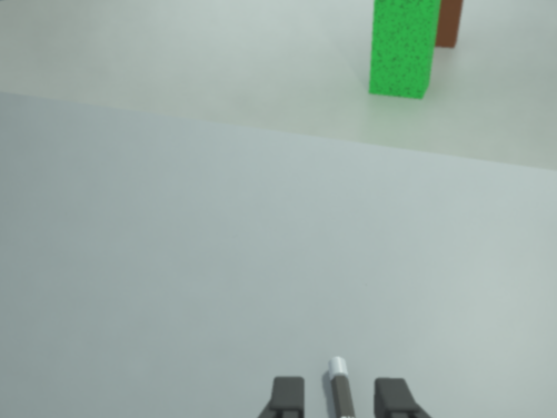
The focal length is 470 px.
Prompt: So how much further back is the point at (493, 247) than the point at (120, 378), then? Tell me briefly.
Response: Around 0.057 m deeper.

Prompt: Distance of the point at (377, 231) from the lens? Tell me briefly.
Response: It's about 0.284 m away.

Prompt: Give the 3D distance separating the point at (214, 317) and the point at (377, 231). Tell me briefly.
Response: About 0.112 m, straight-line.

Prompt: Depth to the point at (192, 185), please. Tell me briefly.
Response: That's 0.342 m.

